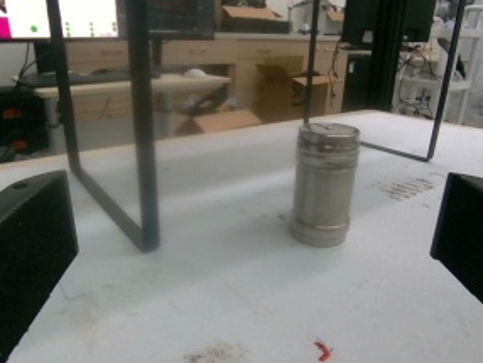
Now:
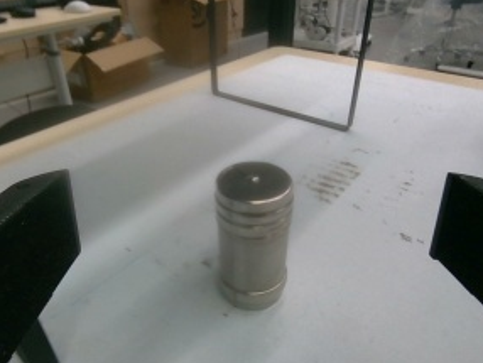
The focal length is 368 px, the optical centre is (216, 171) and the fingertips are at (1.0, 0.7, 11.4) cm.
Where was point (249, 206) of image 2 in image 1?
[323, 138]
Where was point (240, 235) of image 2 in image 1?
[313, 165]
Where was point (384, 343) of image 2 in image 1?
[433, 282]
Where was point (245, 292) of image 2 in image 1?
[312, 226]
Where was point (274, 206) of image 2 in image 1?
[344, 143]
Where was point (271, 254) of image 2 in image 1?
[337, 189]
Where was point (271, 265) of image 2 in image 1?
[336, 201]
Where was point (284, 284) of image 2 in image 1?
[346, 231]
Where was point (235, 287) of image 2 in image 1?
[304, 221]
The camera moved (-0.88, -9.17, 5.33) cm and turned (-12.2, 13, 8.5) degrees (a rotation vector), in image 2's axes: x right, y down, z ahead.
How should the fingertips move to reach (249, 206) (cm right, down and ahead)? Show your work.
Same point in image 1: (323, 138)
Lens distortion: small
Corrected for the turn = (323, 138) rotated by (12.2, -13, -8.5) degrees = (228, 49)
Shift in y = 49 − 206 = -157 px
Pixels from centre = 49 − 171 = -122 px
Depth = (focal length × move down − pixels from centre × move ahead) / shift = (368 × (-9.17) − (-122) × 5.33) / (-157) = (-3374.56 − (-650.26)) / (-157) = -2724.3 / (-157) = 17.4 cm
Right of the camera = (x − centre x) × depth / focal length = (249 − 216) × 17.4 / 368 = 1.6 cm
Down from the camera = (y − centre y) × depth / focal length = (206 − 171) × 17.4 / 368 = 1.7 cm
From the fingertips = (right, down, depth) − fingertips = (1.6, 1.7, 17.4) − (1.0, 0.7, 11.4) = (0.6, 1.0, 6.0) cm
Would the fingertips close on that exact spot? no
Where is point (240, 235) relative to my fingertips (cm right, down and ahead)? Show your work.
Same point in image 1: (313, 165)
Lens distortion: small
Corrected for the turn = (313, 165) rotated by (12.2, -13, -8.5) degrees = (221, 78)
Shift in y = 78 − 235 = -157 px
Pixels from centre = 78 − 171 = -93 px
Depth = (focal length × move down − pixels from centre × move ahead) / shift = (368 × (-9.17) − (-93) × 5.33) / (-157) = (-3374.56 − (-495.69)) / (-157) = -2878.87 / (-157) = 18.3 cm
Right of the camera = (x − centre x) × depth / focal length = (240 − 216) × 18.3 / 368 = 1.2 cm
Down from the camera = (y − centre y) × depth / focal length = (235 − 171) × 18.3 / 368 = 3.2 cm
From the fingertips = (right, down, depth) − fingertips = (1.2, 3.2, 18.3) − (1.0, 0.7, 11.4) = (0.2, 2.5, 6.9) cm
Would the fingertips close on that exact spot? no
